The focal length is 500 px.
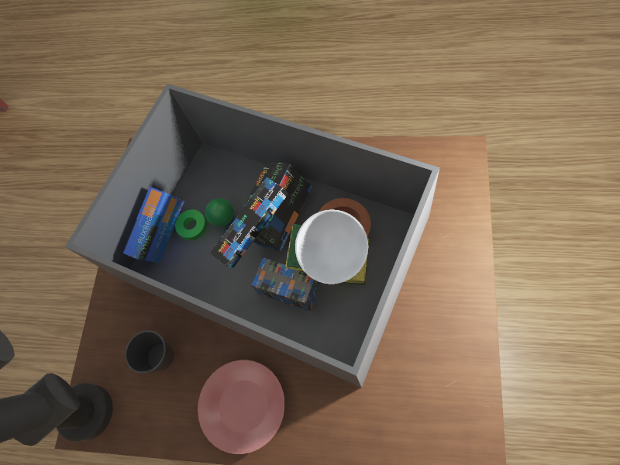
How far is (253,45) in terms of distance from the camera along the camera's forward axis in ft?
7.663

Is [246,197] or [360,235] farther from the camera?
[246,197]

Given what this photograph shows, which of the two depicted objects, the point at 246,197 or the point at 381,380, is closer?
the point at 381,380

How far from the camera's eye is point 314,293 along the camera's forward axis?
3.454 ft

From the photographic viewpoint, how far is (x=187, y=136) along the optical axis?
1.191 meters

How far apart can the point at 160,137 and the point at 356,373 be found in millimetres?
663

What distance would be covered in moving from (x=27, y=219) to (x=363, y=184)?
5.566ft

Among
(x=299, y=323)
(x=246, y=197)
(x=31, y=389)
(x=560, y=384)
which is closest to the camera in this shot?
(x=31, y=389)

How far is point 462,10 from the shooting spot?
2250mm

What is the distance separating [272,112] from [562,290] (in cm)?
134.1

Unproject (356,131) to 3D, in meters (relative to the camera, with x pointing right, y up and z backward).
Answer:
(0.196, 0.422, -2.088)

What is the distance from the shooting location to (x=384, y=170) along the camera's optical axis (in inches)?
39.04

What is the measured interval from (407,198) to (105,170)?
5.189 feet

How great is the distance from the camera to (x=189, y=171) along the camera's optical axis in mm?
1239

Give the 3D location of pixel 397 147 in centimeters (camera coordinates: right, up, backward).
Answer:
(20.9, 20.2, -118.9)

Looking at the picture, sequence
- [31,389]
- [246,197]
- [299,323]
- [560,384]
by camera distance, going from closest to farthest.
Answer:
1. [31,389]
2. [299,323]
3. [246,197]
4. [560,384]

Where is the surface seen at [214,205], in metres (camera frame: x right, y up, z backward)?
(-0.214, 0.060, -1.120)

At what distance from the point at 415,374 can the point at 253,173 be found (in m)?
0.589

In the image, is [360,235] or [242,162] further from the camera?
[242,162]

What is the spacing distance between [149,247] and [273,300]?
0.971 feet

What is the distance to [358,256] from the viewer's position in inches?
38.04

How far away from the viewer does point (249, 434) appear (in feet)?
3.240

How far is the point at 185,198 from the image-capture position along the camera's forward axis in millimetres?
1211
